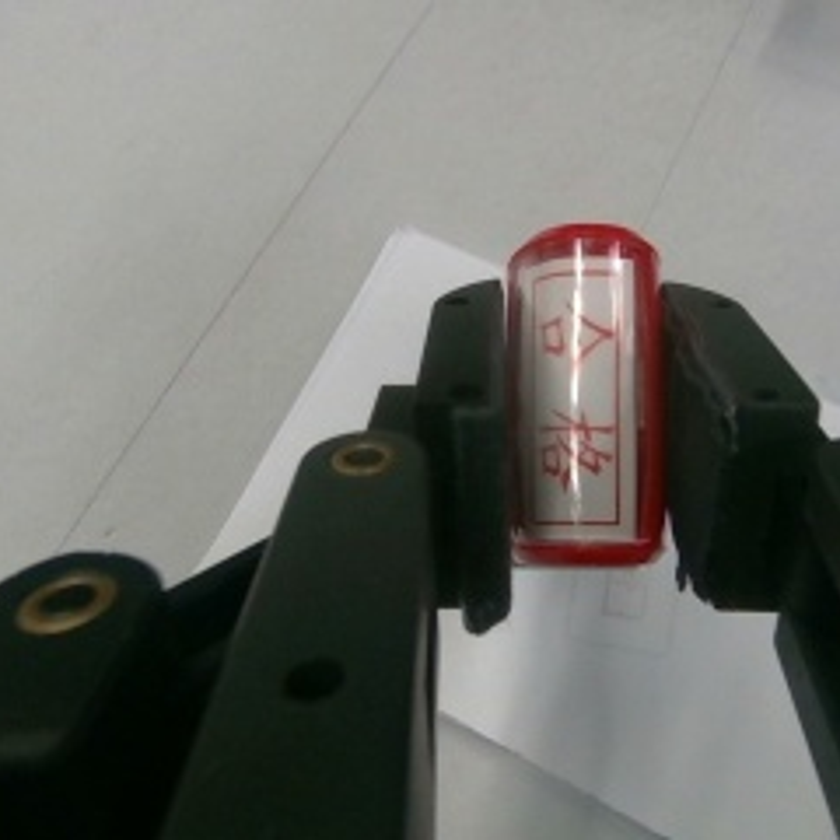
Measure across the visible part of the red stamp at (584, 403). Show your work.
Physical span ≈ 4.6 cm
Edges: (584, 225), (584, 565)
Span in pixels = 565 − 225 = 340 px
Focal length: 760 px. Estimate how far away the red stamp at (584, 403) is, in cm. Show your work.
Distance = focal length × physical span / span in pixels = 760 × 4.6 / 340 = 10.3 cm
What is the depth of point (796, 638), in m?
0.083
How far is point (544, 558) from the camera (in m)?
0.103
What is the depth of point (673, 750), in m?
0.163
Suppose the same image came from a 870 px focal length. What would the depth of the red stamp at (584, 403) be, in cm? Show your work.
Distance = focal length × physical span / span in pixels = 870 × 4.6 / 340 = 11.8 cm
